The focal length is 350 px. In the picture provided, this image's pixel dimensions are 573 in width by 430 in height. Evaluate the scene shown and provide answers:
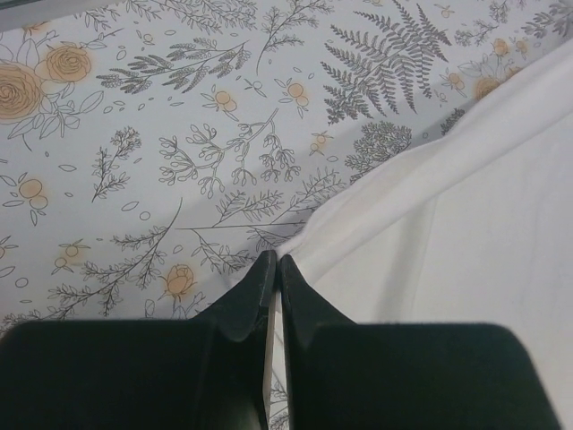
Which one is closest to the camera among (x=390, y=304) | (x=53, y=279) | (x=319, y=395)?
(x=319, y=395)

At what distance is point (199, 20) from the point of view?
263 mm

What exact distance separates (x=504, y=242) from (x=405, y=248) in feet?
0.324

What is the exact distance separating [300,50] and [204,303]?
207 mm

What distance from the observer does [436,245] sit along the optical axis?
0.277 metres

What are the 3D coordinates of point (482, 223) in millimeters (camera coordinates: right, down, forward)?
(170, 4, 292)

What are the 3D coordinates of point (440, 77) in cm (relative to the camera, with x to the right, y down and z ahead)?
(14.4, -12.6, 31.2)

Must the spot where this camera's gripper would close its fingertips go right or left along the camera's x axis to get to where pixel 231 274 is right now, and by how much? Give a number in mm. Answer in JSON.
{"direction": "left", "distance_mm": 31}

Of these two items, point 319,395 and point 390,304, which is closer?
point 319,395

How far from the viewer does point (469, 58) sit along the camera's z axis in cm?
32.6

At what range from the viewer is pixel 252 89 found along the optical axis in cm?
26.4

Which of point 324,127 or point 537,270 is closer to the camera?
point 324,127

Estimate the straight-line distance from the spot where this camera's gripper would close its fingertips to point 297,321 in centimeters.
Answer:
7.2

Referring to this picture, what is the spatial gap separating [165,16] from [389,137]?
7.72 inches

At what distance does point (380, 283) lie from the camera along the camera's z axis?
26.0 centimetres

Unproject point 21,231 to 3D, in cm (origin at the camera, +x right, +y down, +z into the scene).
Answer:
(-15.6, 0.8, 21.0)

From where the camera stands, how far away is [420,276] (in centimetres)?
27.0

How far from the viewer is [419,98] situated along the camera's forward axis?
0.992ft

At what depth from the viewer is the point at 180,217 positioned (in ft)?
0.771

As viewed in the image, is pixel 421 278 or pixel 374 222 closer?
pixel 374 222

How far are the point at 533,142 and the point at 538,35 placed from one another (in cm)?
12.9

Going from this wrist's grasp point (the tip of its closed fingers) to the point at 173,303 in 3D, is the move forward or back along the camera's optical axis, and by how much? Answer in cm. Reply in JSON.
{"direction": "forward", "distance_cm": 7.5}

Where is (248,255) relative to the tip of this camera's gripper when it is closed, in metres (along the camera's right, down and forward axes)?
(-0.020, 0.008, 0.093)

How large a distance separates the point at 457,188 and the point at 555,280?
4.84 inches

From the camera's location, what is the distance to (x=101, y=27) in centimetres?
24.3

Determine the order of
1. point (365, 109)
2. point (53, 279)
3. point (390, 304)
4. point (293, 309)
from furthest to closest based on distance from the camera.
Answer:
point (365, 109), point (390, 304), point (53, 279), point (293, 309)

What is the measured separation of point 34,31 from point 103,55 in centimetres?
4.4
